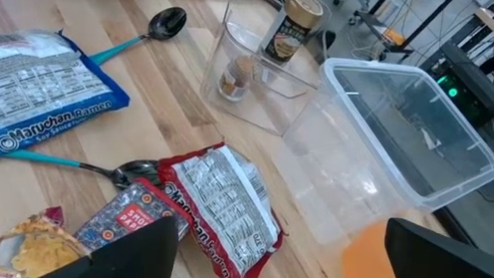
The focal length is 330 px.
**If I rotate the picture 90 degrees clockwise, is the gripper above or below the blue ramen packet at <24, 89>?**
Below.

**Suppose the wrist-camera picture is spun 180 degrees. Of the red packet at <223, 218> or the blue ramen packet at <24, 89>, which ends up closer to the image's top?**
The red packet.

**If the camera panned right, would the blue ramen packet at <24, 89>'s distance from the centre of the view grow?**
Yes.

